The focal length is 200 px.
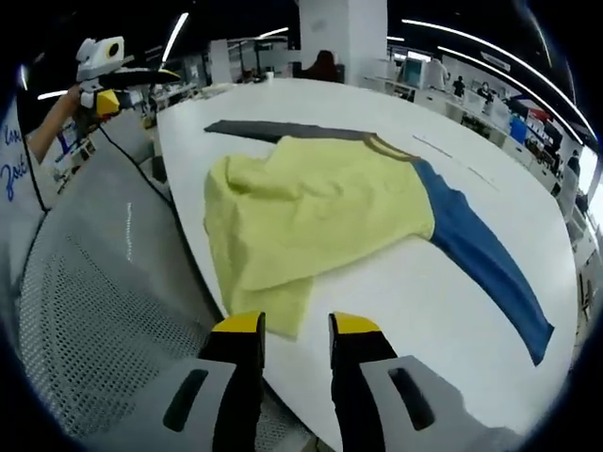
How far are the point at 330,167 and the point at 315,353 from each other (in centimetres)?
27.4

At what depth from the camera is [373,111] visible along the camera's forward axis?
0.588 metres

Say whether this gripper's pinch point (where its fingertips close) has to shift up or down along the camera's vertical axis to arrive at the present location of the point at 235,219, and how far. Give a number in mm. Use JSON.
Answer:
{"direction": "up", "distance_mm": 64}

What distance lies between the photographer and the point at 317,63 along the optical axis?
1.791m

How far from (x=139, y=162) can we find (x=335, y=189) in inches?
64.20

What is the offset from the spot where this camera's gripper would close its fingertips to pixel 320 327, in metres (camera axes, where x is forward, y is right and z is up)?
(0.029, 0.009, -0.032)

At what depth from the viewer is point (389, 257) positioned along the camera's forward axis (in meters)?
0.201

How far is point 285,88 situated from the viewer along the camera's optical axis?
3.171 ft

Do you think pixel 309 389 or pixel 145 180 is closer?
pixel 309 389

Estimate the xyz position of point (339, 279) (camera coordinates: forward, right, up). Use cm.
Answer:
(18.9, 4.1, -5.1)

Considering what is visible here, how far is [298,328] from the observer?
15.6 cm

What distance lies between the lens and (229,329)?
0.083 m

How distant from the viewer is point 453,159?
36.6 cm

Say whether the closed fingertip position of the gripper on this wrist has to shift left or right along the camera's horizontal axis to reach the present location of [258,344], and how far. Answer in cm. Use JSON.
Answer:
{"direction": "left", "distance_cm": 2.8}

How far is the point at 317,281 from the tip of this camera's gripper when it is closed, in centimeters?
6.1

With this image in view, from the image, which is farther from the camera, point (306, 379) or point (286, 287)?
point (286, 287)

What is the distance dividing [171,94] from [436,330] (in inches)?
232.49

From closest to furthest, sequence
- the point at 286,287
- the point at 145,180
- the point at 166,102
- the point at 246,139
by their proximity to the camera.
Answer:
the point at 286,287 → the point at 145,180 → the point at 246,139 → the point at 166,102

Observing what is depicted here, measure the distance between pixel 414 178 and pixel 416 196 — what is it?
0.176 ft

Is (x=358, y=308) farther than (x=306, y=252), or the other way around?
(x=306, y=252)

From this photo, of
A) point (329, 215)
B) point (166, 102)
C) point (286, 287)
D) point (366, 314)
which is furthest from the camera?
point (166, 102)

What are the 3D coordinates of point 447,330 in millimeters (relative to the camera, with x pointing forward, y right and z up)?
(136, 148, -102)

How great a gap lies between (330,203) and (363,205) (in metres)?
0.044

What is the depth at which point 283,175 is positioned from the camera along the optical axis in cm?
30.0

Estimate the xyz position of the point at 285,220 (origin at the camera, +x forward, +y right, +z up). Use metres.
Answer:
(0.241, -0.014, 0.008)

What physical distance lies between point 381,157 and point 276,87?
40.72 inches

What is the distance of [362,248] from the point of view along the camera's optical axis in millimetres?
205
